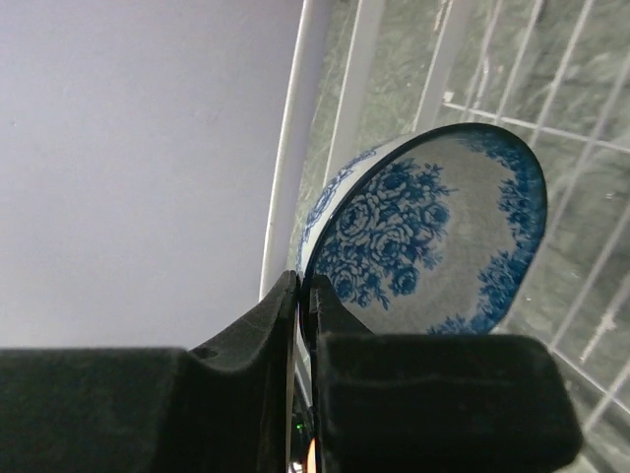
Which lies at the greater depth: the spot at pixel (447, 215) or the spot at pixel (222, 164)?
spot at pixel (222, 164)
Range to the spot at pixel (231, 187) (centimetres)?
65.9
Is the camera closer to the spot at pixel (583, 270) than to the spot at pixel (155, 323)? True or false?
true
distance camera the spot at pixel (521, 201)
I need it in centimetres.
17.4
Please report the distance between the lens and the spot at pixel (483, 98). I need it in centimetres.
26.9
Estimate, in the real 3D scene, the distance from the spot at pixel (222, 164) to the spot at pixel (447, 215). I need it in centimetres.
51.9
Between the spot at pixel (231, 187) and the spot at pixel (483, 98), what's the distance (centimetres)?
47.3
